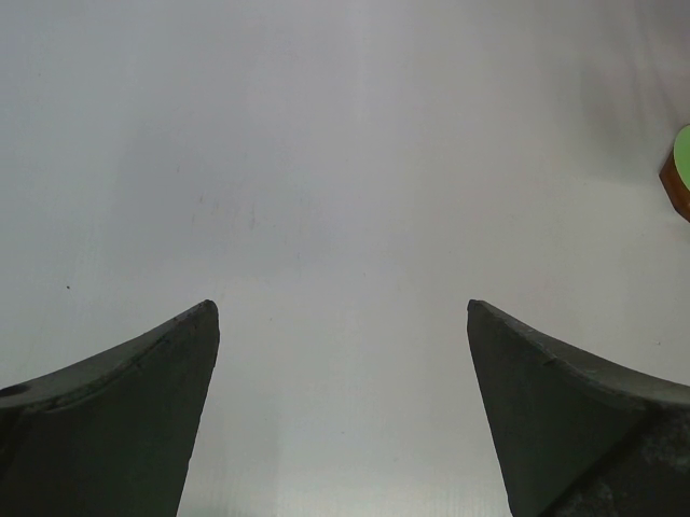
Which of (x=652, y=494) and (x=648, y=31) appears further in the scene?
(x=648, y=31)

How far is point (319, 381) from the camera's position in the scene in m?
0.338

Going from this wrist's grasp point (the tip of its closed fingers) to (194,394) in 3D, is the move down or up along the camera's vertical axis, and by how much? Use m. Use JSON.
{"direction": "down", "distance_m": 0.022}

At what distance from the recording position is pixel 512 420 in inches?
4.32

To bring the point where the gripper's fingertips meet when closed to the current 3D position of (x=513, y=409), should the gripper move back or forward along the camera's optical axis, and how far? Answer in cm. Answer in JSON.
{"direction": "back", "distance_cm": 4.0}

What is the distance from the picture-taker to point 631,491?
6.8 centimetres

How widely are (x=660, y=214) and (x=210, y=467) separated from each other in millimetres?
512

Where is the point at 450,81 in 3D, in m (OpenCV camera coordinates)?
(0.108, -0.188, 0.441)

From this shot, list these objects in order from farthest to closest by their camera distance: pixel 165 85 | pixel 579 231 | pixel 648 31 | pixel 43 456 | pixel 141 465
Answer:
1. pixel 648 31
2. pixel 579 231
3. pixel 165 85
4. pixel 141 465
5. pixel 43 456

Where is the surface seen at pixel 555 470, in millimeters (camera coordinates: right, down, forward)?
(44, 44, 87)

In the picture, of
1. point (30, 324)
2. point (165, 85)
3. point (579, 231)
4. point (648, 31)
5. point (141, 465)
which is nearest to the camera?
point (141, 465)

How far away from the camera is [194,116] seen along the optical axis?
0.370 metres

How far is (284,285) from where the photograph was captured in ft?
1.149

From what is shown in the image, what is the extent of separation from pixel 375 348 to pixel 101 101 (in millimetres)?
315

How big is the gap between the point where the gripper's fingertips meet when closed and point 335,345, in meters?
0.205

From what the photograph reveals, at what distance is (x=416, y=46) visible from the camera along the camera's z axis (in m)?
0.443

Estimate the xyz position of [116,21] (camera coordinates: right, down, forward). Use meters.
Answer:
(-0.211, -0.217, 0.378)

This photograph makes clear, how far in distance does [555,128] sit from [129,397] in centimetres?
49.0

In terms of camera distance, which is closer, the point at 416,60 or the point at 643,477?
the point at 643,477

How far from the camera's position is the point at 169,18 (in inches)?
15.33

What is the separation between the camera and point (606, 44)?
0.507m

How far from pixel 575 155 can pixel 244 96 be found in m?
0.351

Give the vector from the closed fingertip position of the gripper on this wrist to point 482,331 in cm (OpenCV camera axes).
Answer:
(4.5, 0.4, -1.7)

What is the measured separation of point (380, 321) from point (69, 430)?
30.1 cm

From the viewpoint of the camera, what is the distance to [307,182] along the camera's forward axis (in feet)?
1.239

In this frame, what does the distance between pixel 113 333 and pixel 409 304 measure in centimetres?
23.8

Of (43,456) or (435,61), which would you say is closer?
(43,456)
